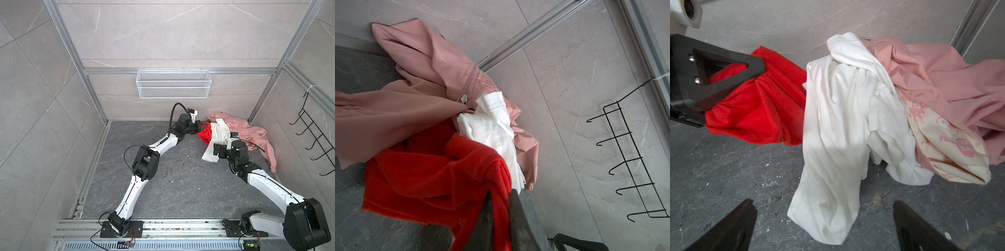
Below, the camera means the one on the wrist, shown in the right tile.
Prompt: Compute the distance along the gripper's forward axis from the finger tips to the cloth @ [758, 113]. Roughly is fine. Spell it out.
Response: Nine centimetres.

Prompt: The cloth @ [758, 113]: does the gripper go up or down in its camera picture to point straight at it?
Response: Up.

Prompt: distance left right from fingers to the cloth @ [758, 113]? Roughly is fine. Spell it out.
Response: Left by seven centimetres.

